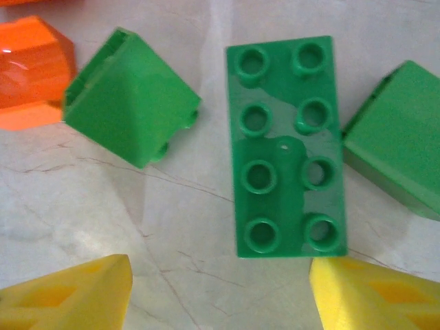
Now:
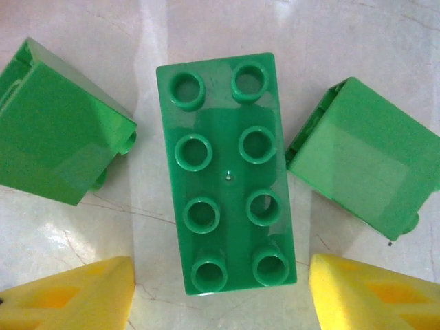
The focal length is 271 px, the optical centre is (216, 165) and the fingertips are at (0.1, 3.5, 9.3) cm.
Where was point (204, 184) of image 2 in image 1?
[262, 150]
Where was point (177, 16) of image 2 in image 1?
[241, 13]
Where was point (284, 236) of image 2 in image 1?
[336, 204]
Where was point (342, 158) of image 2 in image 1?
[397, 132]
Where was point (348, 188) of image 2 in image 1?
[403, 163]
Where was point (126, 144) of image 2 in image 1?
[188, 120]
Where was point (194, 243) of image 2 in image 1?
[248, 207]
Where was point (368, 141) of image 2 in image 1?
[424, 119]
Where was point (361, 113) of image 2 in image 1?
[418, 92]
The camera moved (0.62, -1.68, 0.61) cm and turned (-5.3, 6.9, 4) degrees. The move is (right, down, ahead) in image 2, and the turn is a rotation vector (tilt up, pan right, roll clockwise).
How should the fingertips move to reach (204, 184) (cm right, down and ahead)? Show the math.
Match in image 1: (262, 150)
Lens distortion: small
With the camera's turn undone = (262, 150) rotated by (5.3, -6.9, -4) degrees = (227, 123)
Disparity in y = 123 − 184 = -61 px
Pixels from centre = 123 − 165 = -42 px
Depth = (focal length × move down − pixels from centre × move ahead) ÷ disparity = (271 × (-1.68) − (-42) × 0.61) ÷ (-61) = (-455.28 − (-25.62)) ÷ (-61) = -429.66 ÷ (-61) = 7.0 cm
Right of the camera = (x − centre x) × depth ÷ focal length = (204 − 216) × 7.0 ÷ 271 = -0.3 cm
Down from the camera = (y − centre y) × depth ÷ focal length = (184 − 165) × 7.0 ÷ 271 = 0.5 cm
From the fingertips = (right, down, depth) − fingertips = (-0.3, 0.5, 7.0) − (0.1, 3.5, 9.3) = (-0.4, -3.0, -2.3) cm
Would the fingertips close on that exact spot? no
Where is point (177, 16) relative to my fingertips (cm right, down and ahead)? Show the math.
Match in image 1: (241, 13)
Lens distortion: small
With the camera's turn undone = (241, 13) rotated by (5.3, -6.9, -4) degrees = (197, -22)
Disparity in y = -22 − 16 = -38 px
Pixels from centre = -22 − 165 = -187 px
Depth = (focal length × move down − pixels from centre × move ahead) ÷ disparity = (271 × (-1.68) − (-187) × 0.61) ÷ (-38) = (-455.28 − (-114.07)) ÷ (-38) = -341.21 ÷ (-38) = 9.0 cm
Right of the camera = (x − centre x) × depth ÷ focal length = (177 − 216) × 9.0 ÷ 271 = -1.3 cm
Down from the camera = (y − centre y) × depth ÷ focal length = (16 − 165) × 9.0 ÷ 271 = -4.9 cm
From the fingertips = (right, down, depth) − fingertips = (-1.3, -4.9, 9.0) − (0.1, 3.5, 9.3) = (-1.4, -8.4, -0.3) cm
Would the fingertips close on that exact spot? no
